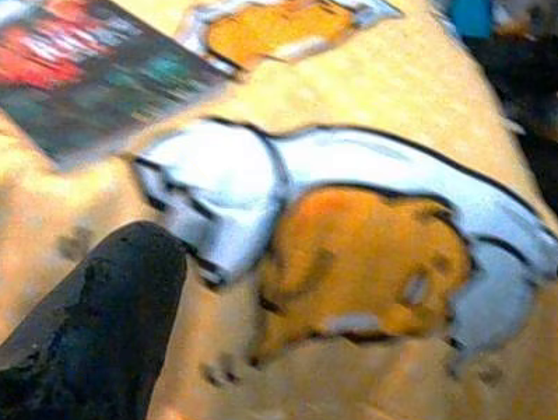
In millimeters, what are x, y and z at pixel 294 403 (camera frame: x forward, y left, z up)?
(348, -10, -119)

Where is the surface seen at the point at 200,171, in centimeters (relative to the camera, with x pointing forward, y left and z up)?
(31.7, 4.2, 2.1)

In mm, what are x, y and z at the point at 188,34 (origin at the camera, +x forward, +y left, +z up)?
(428, 67, 131)

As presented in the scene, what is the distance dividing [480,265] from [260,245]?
0.128 meters

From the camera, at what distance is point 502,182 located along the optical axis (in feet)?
1.082

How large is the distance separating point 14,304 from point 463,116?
0.943 feet

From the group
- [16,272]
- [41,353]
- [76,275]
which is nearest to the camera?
[41,353]

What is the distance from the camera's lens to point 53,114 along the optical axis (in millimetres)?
353

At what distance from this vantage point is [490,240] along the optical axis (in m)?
0.318

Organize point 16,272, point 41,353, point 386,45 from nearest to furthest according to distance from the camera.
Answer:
1. point 41,353
2. point 16,272
3. point 386,45

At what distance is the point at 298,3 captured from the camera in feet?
1.560

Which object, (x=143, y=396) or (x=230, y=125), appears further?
(x=230, y=125)

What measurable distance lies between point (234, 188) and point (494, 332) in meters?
0.179

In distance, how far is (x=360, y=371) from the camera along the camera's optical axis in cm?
34.1

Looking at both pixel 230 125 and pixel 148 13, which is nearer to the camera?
pixel 230 125

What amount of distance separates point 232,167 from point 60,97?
129 mm

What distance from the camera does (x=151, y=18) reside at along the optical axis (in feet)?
1.477

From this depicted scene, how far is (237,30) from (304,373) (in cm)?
25.6

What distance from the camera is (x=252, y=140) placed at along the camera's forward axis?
32.9 centimetres

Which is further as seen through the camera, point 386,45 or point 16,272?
point 386,45

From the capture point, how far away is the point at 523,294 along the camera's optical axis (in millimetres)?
327

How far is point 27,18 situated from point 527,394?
0.457 meters

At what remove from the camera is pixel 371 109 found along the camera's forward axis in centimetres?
35.5
